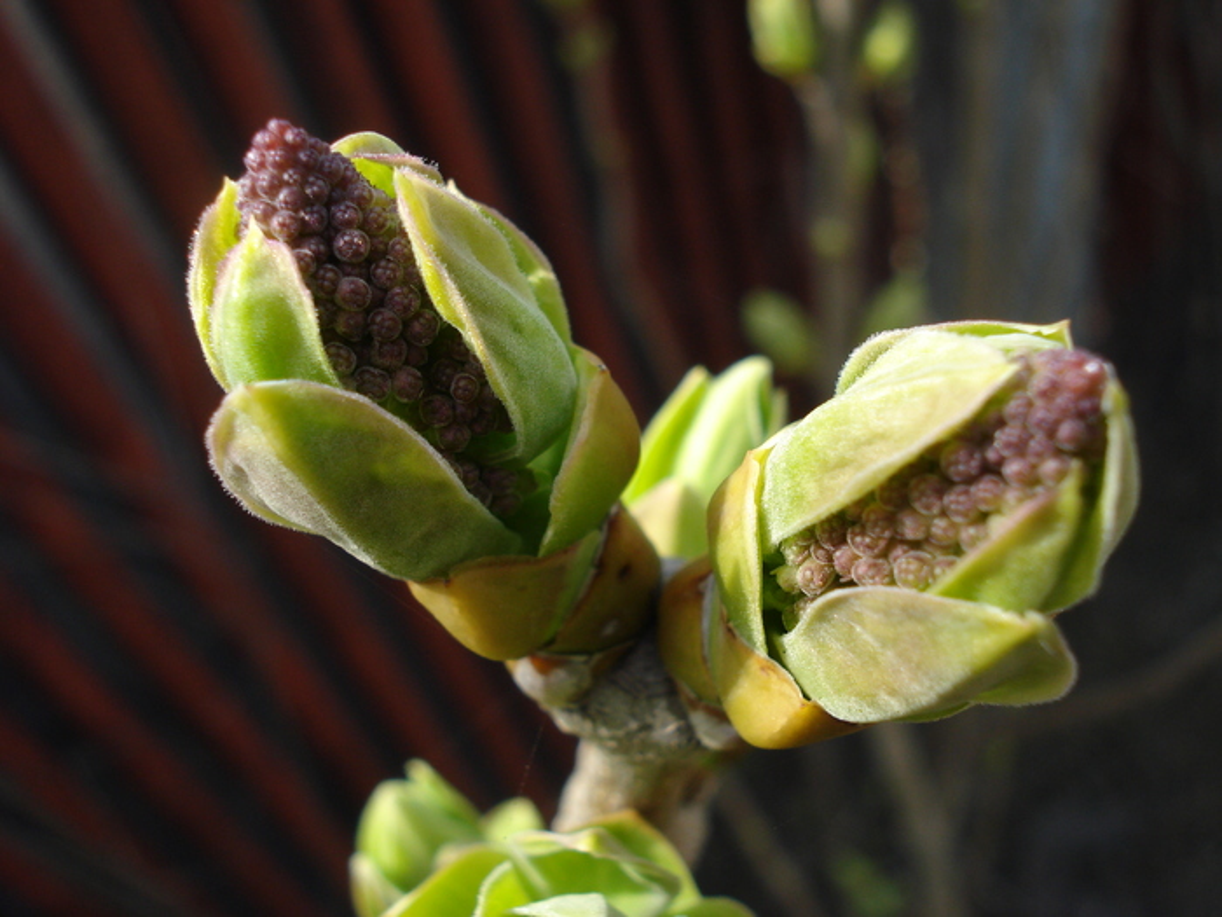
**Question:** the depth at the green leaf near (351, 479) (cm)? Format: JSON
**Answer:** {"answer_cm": 4.4}

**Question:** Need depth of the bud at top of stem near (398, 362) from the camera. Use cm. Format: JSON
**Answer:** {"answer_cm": 4.6}

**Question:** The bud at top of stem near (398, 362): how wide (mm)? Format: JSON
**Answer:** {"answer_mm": 14}

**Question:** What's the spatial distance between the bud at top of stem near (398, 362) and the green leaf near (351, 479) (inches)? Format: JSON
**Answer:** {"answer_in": 0.2}

